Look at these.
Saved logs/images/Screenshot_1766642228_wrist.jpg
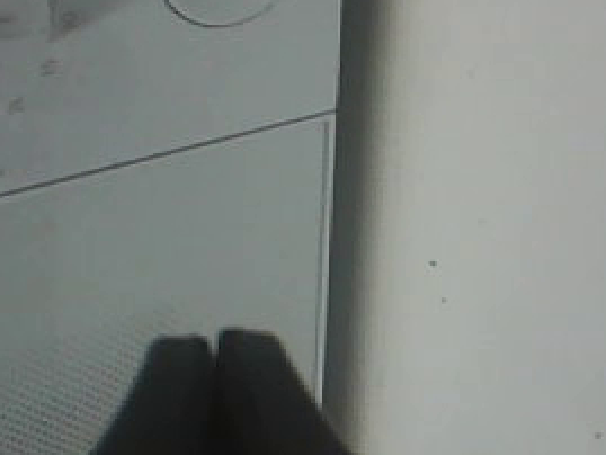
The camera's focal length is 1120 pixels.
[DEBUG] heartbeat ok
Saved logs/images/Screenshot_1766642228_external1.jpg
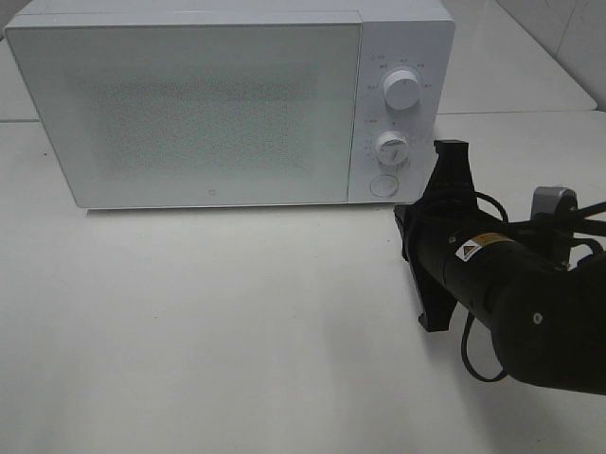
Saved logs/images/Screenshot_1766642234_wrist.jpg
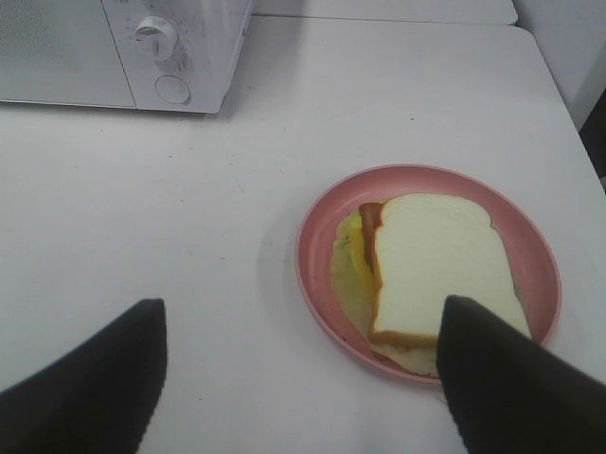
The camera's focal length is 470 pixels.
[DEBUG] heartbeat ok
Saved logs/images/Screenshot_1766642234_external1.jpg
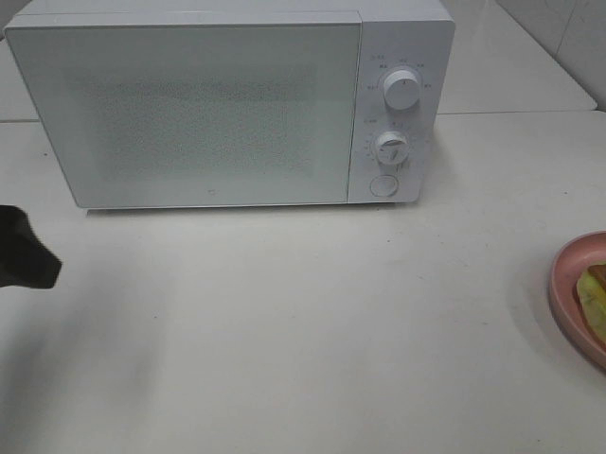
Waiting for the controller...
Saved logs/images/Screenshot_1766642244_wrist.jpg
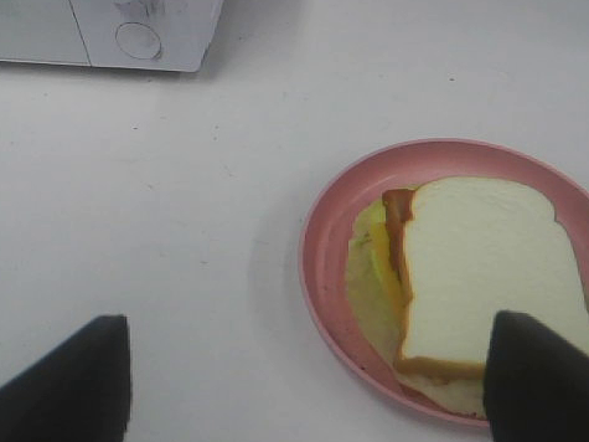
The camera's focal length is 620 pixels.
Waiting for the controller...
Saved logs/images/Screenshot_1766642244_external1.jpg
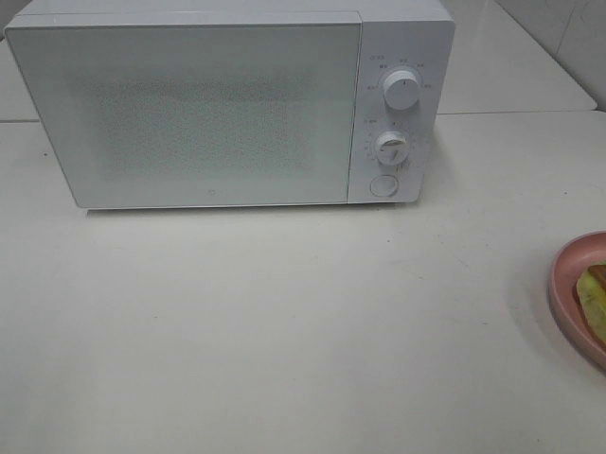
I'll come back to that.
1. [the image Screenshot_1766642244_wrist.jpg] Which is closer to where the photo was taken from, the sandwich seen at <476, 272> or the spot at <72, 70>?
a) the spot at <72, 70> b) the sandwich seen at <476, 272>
b
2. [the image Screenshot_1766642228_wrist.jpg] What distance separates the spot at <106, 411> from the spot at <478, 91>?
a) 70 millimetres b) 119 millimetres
b
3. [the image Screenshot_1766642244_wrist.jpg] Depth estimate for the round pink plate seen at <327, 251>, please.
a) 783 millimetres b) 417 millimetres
b
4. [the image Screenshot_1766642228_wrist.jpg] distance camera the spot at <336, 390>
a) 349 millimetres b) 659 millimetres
a
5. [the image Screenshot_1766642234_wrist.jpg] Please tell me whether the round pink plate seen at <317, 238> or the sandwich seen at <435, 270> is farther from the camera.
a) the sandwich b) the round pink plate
b
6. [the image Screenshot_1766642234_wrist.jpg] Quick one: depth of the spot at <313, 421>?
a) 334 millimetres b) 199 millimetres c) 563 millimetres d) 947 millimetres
a
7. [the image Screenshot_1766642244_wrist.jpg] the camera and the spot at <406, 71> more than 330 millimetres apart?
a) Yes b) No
a
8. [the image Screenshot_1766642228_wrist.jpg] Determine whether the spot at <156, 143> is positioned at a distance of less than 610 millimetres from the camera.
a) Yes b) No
a
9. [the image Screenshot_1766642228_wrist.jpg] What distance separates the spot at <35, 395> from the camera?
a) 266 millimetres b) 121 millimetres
a
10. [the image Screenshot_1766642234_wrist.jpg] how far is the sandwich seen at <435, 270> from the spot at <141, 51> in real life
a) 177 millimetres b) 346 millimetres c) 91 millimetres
b
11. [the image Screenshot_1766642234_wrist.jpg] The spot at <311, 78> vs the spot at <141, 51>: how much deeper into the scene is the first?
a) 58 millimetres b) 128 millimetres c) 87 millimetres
b
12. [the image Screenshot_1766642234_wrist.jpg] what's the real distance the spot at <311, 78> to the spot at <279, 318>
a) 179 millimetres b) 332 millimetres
b
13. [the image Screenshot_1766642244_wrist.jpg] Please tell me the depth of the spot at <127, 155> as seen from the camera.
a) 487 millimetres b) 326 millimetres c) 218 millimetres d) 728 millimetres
a
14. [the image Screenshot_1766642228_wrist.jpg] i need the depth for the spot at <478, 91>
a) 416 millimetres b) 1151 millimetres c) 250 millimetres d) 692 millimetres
c
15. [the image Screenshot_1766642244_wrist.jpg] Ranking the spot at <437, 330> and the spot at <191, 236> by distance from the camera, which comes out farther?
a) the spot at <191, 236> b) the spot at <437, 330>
a
